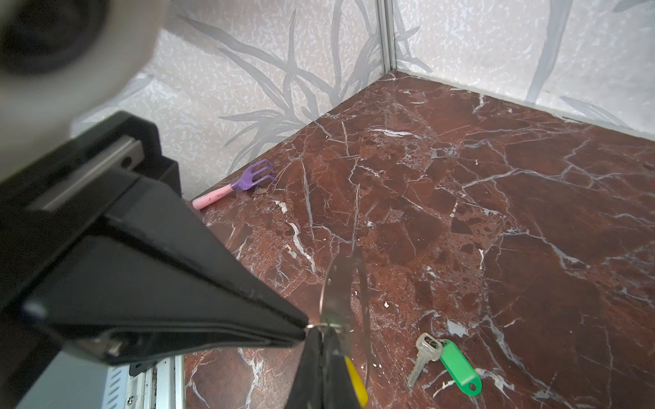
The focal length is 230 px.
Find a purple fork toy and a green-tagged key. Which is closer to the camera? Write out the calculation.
Purple fork toy: at (246, 182), depth ≈ 54.3 cm
Green-tagged key: at (462, 372), depth ≈ 23.3 cm
Comparison: 23.3 < 54.3
Answer: green-tagged key
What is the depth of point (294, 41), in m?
0.583
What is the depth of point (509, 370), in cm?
22.6
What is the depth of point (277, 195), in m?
0.504
